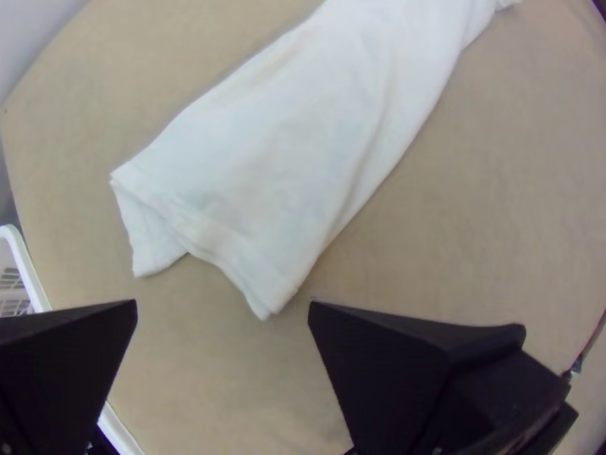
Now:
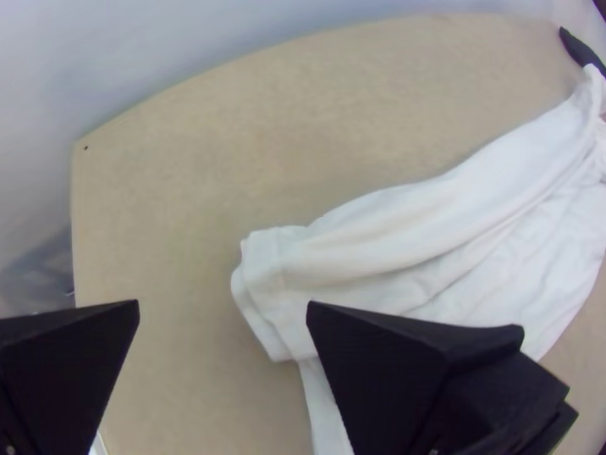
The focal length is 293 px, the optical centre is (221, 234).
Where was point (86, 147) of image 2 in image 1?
[6, 110]
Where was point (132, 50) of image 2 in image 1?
[15, 30]
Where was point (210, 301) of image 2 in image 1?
[81, 156]
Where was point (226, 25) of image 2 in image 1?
out of view
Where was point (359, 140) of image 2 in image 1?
[164, 15]
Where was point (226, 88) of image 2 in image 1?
[82, 25]
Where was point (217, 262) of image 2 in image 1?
[83, 131]
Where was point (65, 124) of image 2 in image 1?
out of view
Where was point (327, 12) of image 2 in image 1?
out of view
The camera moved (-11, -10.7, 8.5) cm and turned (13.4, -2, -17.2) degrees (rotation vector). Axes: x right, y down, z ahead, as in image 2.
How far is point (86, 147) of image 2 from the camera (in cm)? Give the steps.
Match in image 1: (6, 110)
Lens distortion: too large to triangulate
Estimated depth ≈ 34.8 cm
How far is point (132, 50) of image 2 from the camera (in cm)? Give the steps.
Match in image 1: (15, 30)
Lens distortion: too large to triangulate
Estimated depth ≈ 29.3 cm
